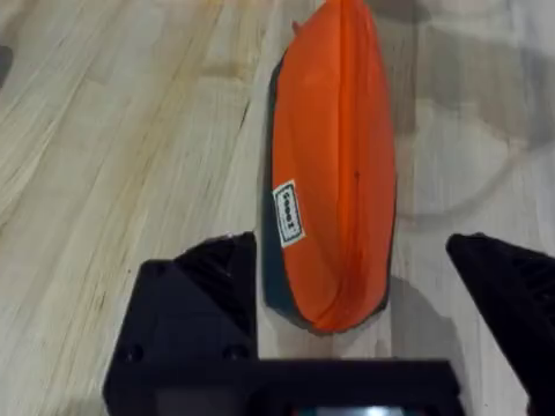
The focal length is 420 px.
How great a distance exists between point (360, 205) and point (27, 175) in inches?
9.38

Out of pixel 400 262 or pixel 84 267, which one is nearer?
pixel 84 267

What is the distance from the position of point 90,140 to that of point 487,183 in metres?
0.301

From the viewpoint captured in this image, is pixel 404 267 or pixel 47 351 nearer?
pixel 47 351

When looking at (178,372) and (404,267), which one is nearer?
(178,372)

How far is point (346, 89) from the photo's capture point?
0.756 ft

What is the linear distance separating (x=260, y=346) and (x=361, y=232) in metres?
0.101

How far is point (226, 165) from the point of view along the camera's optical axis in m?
0.312

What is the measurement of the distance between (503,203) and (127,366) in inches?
11.81

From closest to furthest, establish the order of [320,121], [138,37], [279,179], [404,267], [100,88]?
1. [320,121]
2. [279,179]
3. [404,267]
4. [100,88]
5. [138,37]

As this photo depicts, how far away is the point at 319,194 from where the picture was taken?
0.715 feet

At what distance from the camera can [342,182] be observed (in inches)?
8.08

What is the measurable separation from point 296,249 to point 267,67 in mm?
190

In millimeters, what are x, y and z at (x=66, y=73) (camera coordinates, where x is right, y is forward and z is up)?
(-174, 341, 111)

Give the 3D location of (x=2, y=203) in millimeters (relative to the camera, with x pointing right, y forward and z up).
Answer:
(-190, 283, 3)

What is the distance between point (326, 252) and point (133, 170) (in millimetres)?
165

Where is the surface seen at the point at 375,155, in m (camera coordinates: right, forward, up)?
(0.052, 0.228, 0.028)

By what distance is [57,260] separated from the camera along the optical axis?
26.8 centimetres

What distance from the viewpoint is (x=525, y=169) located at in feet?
1.096

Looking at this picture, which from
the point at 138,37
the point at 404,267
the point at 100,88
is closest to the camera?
the point at 404,267

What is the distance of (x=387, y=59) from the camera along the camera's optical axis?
37.7 cm

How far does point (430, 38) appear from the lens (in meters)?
0.394

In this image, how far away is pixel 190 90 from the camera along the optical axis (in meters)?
0.343
